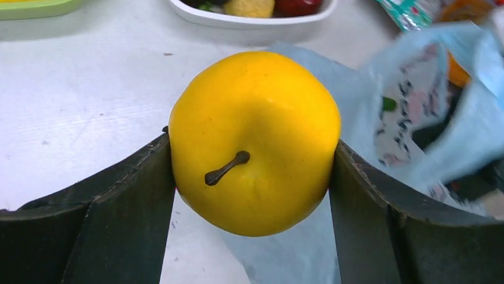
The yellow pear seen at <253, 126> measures 6.5 cm across.
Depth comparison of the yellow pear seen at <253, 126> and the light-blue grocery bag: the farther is the light-blue grocery bag.
